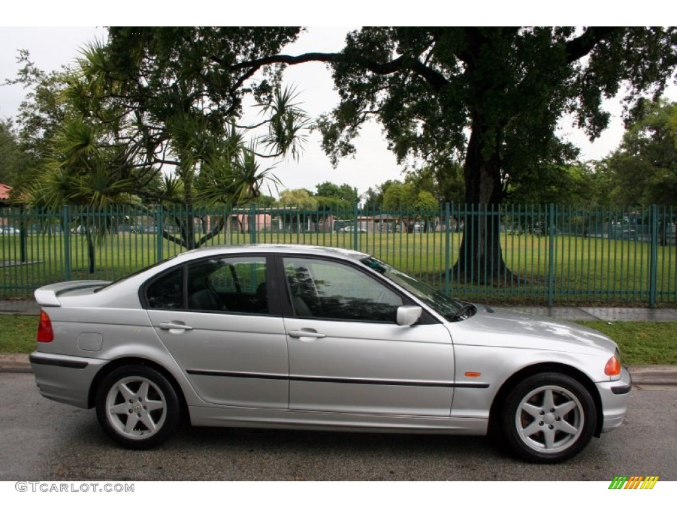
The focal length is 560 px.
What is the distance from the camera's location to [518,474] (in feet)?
12.6

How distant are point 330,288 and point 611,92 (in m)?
12.8

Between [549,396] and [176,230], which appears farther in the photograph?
[176,230]

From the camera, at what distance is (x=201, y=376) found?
13.6 feet

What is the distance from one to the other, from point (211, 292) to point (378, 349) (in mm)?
1393

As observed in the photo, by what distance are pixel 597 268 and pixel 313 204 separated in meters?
13.1

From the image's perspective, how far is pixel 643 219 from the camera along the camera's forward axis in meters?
11.4

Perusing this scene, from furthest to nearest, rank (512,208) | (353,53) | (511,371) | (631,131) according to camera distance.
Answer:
(631,131) → (353,53) → (512,208) → (511,371)

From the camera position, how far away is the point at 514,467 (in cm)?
393

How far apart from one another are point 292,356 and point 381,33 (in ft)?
40.8

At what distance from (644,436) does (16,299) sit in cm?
1185

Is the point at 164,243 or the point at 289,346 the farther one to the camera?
the point at 164,243

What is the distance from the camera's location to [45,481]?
3713mm

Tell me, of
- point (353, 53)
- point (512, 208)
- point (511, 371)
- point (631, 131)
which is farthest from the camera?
point (631, 131)

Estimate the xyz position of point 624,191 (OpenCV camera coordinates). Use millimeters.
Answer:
(22127, -4835, 43250)

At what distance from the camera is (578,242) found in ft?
42.8

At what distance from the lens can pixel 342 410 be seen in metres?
4.02

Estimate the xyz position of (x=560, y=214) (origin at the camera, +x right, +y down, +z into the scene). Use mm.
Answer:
(4494, -795, 11289)

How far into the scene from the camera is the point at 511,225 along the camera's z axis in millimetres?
12086

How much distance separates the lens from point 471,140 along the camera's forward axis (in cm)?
1513

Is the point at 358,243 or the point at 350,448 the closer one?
the point at 350,448

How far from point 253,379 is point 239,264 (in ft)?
3.07

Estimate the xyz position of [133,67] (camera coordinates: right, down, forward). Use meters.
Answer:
(-4.24, -3.86, 11.59)
